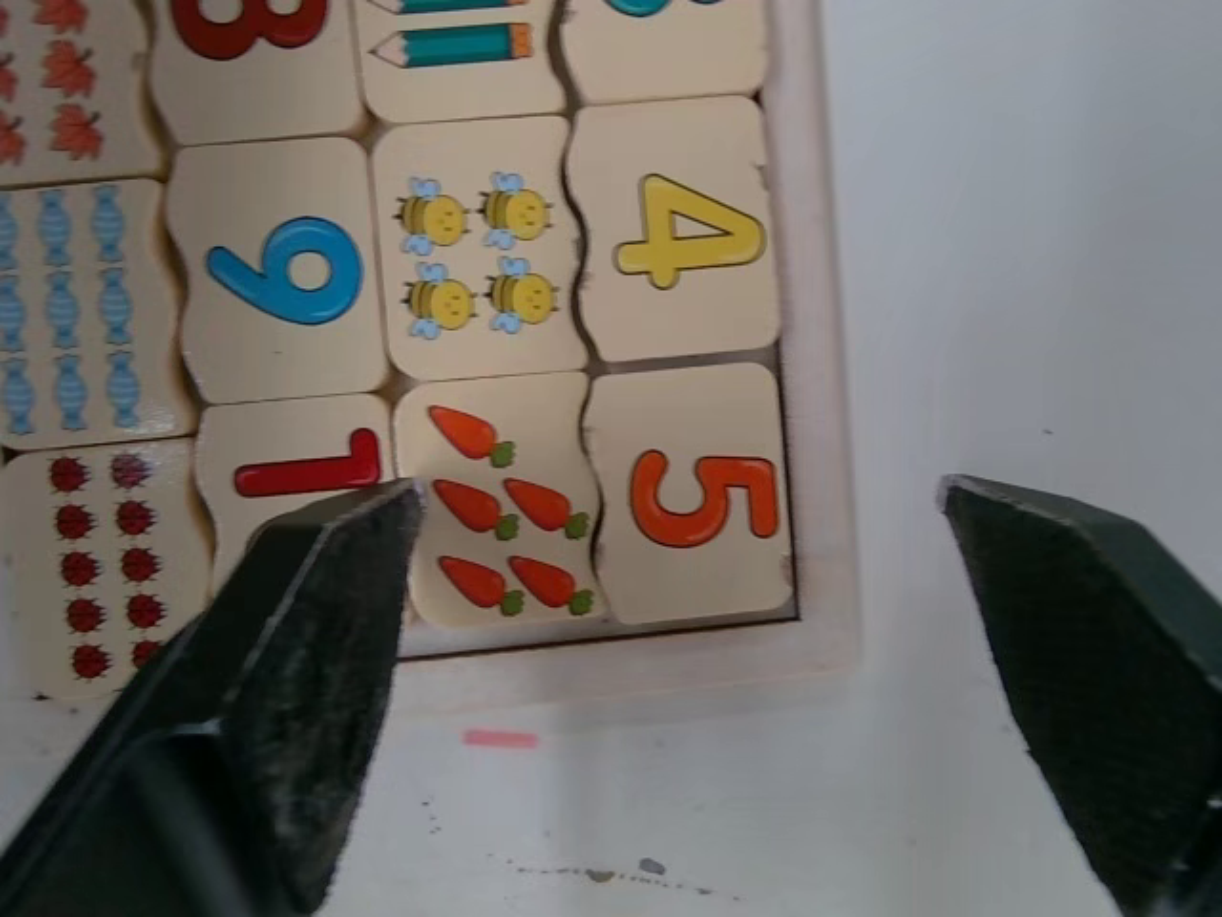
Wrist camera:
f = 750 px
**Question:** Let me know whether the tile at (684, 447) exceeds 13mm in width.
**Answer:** yes

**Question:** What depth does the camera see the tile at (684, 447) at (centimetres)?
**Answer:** Somewhere near 10.8cm.

